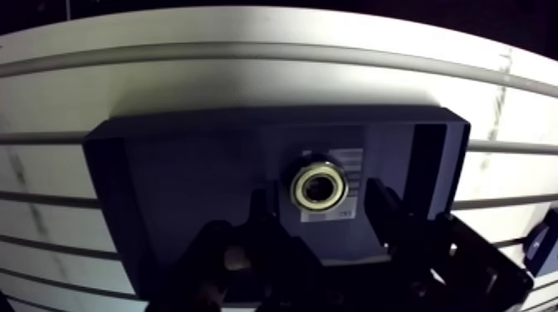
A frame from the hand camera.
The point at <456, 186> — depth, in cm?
16.4

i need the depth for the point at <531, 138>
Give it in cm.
18.6

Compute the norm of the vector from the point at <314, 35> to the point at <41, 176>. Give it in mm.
204

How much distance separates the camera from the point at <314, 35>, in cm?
15.6

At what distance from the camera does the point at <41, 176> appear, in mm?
188

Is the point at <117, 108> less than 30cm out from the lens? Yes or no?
Yes

